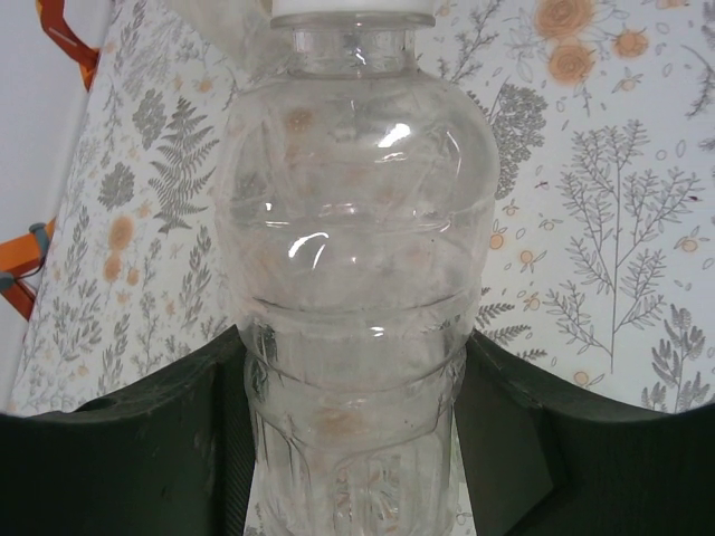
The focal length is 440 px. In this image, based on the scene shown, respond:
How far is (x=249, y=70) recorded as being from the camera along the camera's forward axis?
1.474 feet

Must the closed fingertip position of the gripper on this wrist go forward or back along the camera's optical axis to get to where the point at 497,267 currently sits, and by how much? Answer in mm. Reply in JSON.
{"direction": "forward", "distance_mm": 171}

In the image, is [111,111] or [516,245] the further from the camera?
[111,111]

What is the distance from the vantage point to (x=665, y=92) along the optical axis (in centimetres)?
29.0

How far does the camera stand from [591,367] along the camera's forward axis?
0.29 meters

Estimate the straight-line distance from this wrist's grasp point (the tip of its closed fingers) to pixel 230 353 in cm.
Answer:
5.2

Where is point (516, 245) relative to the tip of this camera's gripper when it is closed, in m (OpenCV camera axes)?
(0.117, -0.036, 0.167)

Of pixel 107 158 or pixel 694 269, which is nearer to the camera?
pixel 694 269

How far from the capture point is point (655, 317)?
275 millimetres

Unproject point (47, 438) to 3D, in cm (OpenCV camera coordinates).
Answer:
(-3.3, 1.8, 4.6)

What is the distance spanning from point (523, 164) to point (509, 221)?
0.144 feet

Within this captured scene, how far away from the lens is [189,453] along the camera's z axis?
0.08 m

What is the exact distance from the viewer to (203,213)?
1.478 ft

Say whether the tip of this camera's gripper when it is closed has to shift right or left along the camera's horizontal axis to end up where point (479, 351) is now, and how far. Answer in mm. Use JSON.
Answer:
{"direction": "right", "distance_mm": 30}

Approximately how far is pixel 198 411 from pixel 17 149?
0.63 metres

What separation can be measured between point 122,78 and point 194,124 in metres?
0.16

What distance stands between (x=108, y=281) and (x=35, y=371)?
162 millimetres

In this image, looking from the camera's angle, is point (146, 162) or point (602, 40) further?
point (146, 162)

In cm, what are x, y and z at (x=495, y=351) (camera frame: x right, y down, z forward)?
(3.5, 2.0, 10.6)

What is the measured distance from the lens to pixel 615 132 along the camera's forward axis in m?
0.30

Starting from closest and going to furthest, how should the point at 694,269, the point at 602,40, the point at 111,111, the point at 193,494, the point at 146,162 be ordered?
the point at 193,494, the point at 694,269, the point at 602,40, the point at 146,162, the point at 111,111

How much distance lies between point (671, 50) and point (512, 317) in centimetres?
20.9

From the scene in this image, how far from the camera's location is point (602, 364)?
0.28 meters

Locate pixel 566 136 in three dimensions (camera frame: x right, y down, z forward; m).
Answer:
(0.154, -0.095, 0.312)

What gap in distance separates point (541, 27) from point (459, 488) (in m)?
0.35

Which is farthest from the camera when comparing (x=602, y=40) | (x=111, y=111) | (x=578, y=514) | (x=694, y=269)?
(x=111, y=111)

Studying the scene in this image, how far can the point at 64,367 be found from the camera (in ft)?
1.68
